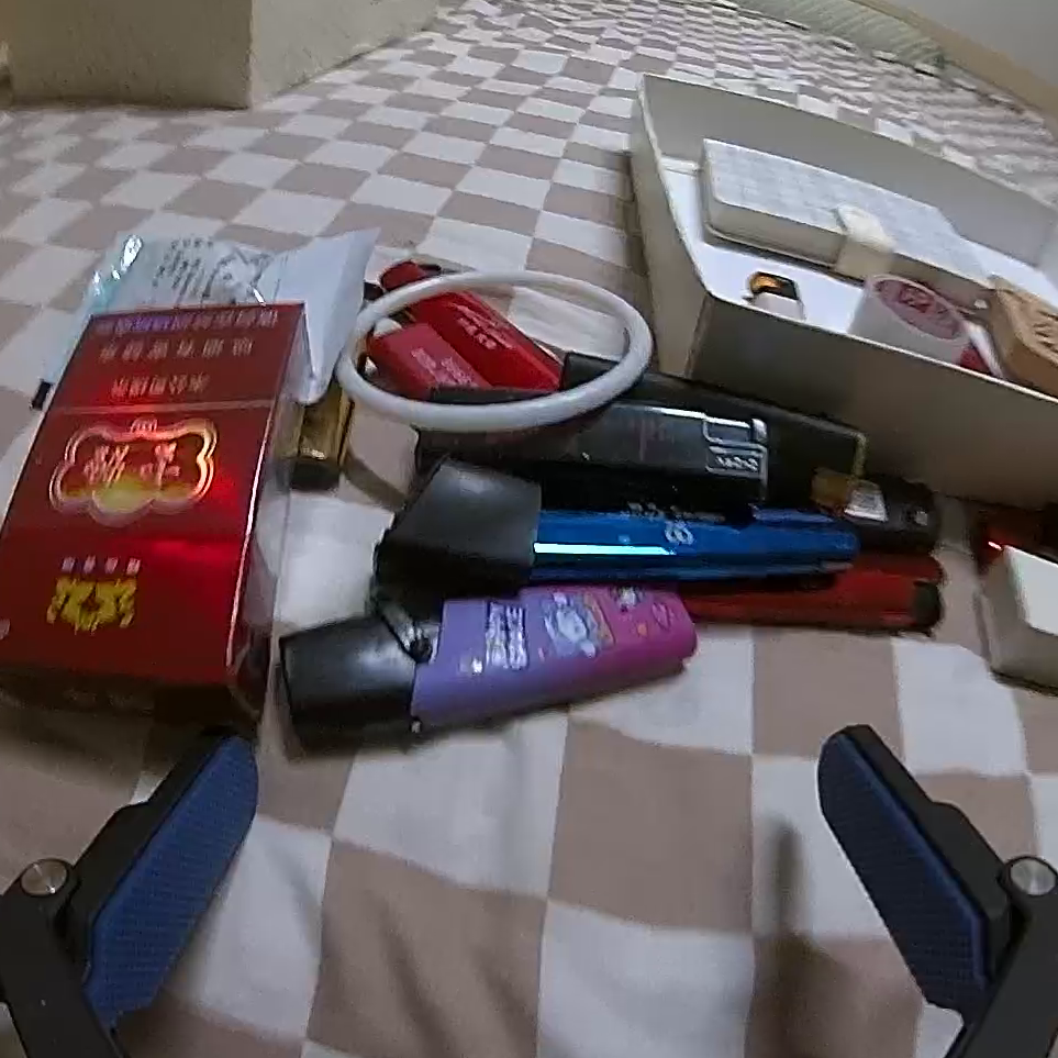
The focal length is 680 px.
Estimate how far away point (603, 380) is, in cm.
15.3
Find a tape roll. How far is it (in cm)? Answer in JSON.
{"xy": [908, 314], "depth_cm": 21.6}
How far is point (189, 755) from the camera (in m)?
0.09
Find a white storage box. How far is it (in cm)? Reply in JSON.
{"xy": [218, 22], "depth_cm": 28.4}
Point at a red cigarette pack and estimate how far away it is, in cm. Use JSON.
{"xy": [126, 592], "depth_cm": 9.8}
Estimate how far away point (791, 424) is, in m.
0.16
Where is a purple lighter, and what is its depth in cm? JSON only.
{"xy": [376, 677], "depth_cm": 11.5}
